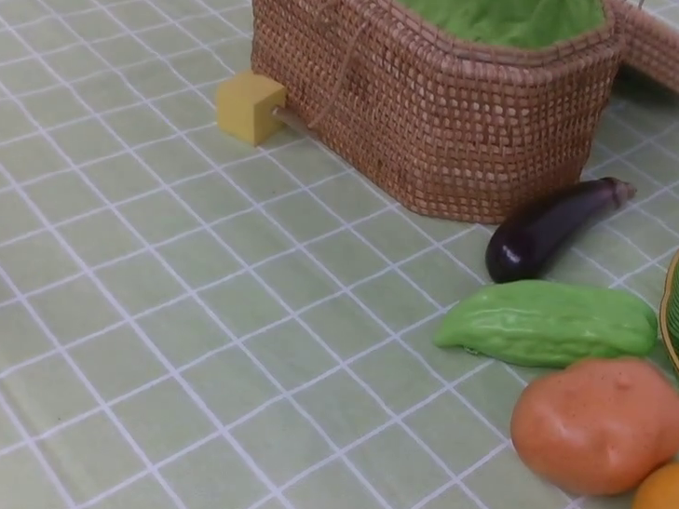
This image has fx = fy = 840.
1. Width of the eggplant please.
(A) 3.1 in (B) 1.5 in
(B)
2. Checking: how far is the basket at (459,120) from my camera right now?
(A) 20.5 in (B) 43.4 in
(A)
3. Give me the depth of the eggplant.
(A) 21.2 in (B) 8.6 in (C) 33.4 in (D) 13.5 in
(A)
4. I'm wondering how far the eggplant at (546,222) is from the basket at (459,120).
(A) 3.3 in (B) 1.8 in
(A)
